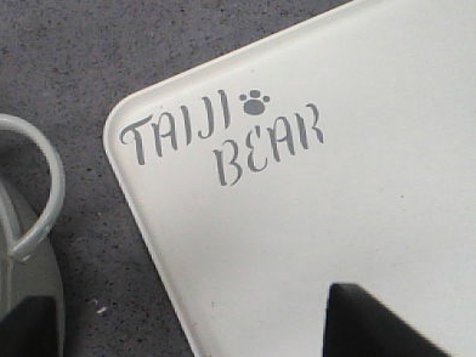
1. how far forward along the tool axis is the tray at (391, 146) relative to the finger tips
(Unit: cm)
~27.4 centimetres.
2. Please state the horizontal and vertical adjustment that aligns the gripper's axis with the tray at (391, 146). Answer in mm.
141 millimetres to the right, 55 millimetres down.
